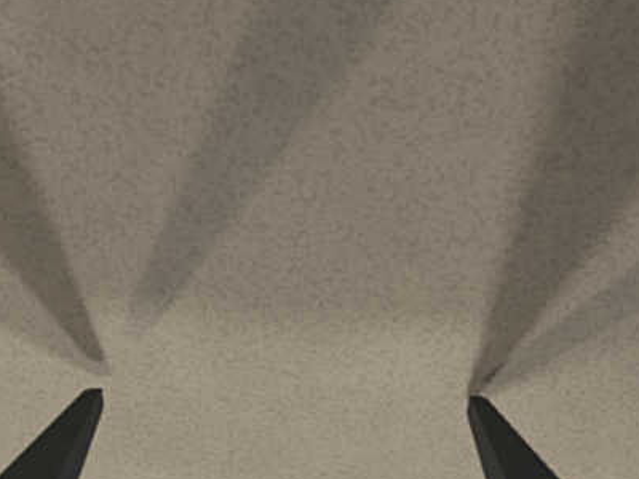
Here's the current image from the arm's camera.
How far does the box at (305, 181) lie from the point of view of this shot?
94mm
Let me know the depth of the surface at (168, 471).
147mm
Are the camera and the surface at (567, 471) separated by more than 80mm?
Yes
